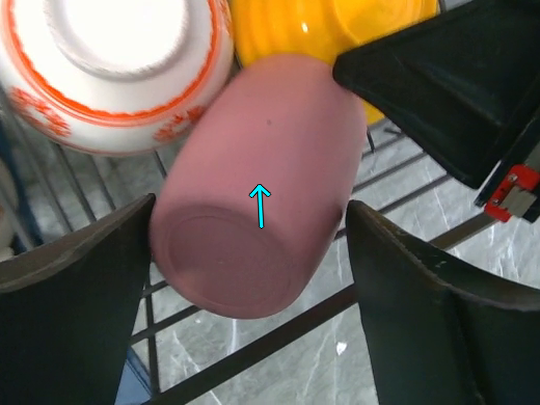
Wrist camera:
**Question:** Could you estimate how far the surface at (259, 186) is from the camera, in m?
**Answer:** 0.124 meters

